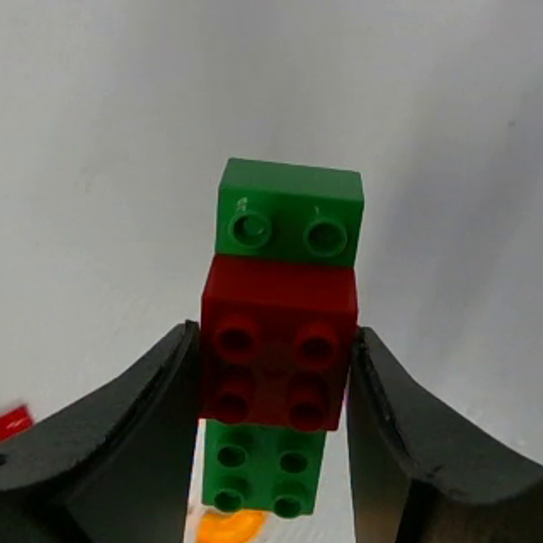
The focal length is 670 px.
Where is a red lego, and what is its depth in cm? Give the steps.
Location: (278, 322)
Endpoints: (267, 424), (284, 263)
Size in pixels = sqrt((284 - 267)^2 + (424 - 263)^2) = 162 px
Real size ≈ 3.5 cm
Depth = focal length * real size / size in pixels = 670 * 3.5 / 162 = 14.5 cm
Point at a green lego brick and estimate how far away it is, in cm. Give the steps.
Location: (278, 211)
Endpoints: (219, 205), (359, 220)
Size in pixels = sqrt((359 - 219)^2 + (220 - 205)^2) = 141 px
Real size ≈ 3.0 cm
Depth = focal length * real size / size in pixels = 670 * 3.0 / 141 = 14.3 cm
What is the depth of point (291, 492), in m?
0.166
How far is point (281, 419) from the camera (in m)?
0.146
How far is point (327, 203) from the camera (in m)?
0.142
